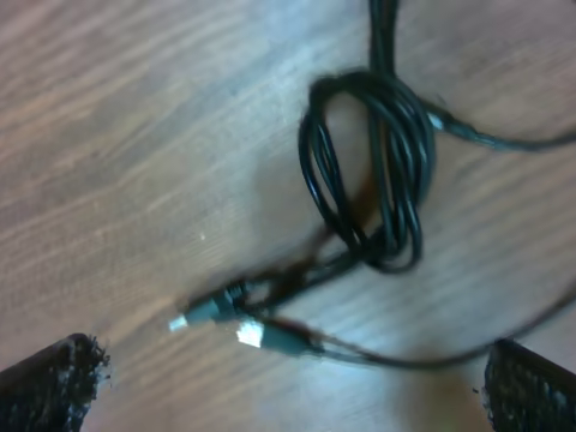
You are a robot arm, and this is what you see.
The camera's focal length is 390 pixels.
Quick one: pixel <61, 43> or pixel <210, 390>, which is farther out from the camera? Answer in a sentence.
=> Pixel <210, 390> lies farther out.
Let me know the depth of pixel <438, 75>. Answer in a sentence.
=> I'd say 18 cm.
how far away is pixel <339, 412> from the camera in this shot
Answer in a sentence.
=> The camera is 24 cm from pixel <339, 412>.
